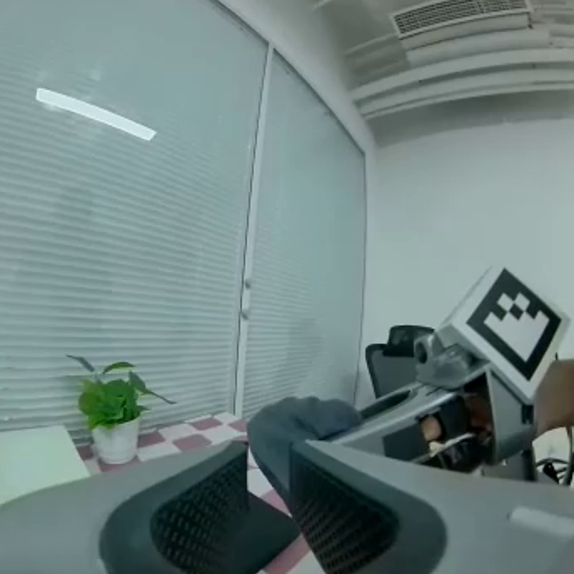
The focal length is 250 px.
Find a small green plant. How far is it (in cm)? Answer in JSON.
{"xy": [107, 401], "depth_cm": 44.2}
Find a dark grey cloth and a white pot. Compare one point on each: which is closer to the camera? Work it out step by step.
Dark grey cloth: pixel (311, 419), depth ≈ 16.4 cm
White pot: pixel (117, 443), depth ≈ 42.4 cm
Compare the depths: 16.4 < 42.4
Closer: dark grey cloth
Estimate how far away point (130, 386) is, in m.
0.497
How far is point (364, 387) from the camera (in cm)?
161.0
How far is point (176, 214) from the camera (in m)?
0.655
